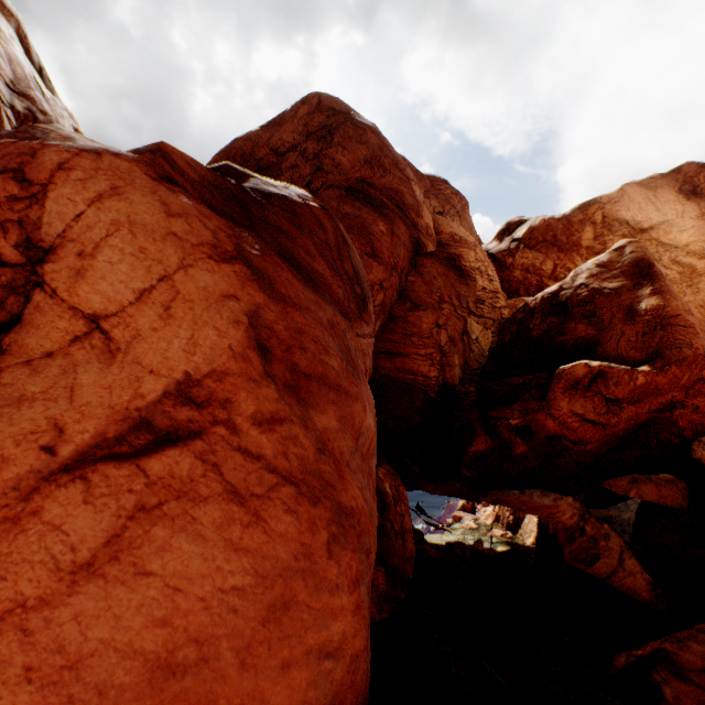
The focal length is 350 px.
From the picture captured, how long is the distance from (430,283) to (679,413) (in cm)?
1403

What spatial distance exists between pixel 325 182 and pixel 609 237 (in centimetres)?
2357

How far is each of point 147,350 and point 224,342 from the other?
54.1 inches

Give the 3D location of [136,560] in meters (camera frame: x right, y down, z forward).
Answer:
(-3.16, 3.04, 5.15)

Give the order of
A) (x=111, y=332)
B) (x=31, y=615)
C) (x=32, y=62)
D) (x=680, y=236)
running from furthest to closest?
(x=680, y=236) → (x=32, y=62) → (x=111, y=332) → (x=31, y=615)

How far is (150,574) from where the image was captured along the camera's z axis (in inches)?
204

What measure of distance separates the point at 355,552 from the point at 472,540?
44.7 m

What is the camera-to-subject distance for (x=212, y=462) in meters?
6.34

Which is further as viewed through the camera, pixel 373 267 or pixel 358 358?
pixel 373 267

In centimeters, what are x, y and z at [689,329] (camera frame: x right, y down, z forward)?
(1363, -91, 1428)

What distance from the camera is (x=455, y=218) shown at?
107 ft

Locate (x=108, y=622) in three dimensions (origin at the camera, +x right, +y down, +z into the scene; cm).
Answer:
(-330, 366, 477)

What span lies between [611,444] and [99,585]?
65.4ft

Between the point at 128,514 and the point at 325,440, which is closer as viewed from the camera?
the point at 128,514

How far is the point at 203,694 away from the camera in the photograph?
520 cm

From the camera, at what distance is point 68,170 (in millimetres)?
7441

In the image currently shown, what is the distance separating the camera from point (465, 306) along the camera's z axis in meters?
24.1

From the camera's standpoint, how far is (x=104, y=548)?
197 inches

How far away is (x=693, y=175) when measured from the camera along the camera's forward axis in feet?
97.6

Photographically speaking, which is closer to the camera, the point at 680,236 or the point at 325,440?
the point at 325,440

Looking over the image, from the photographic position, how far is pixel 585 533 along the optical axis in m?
17.9

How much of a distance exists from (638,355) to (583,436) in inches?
166

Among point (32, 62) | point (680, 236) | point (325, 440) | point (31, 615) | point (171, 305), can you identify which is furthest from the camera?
point (680, 236)
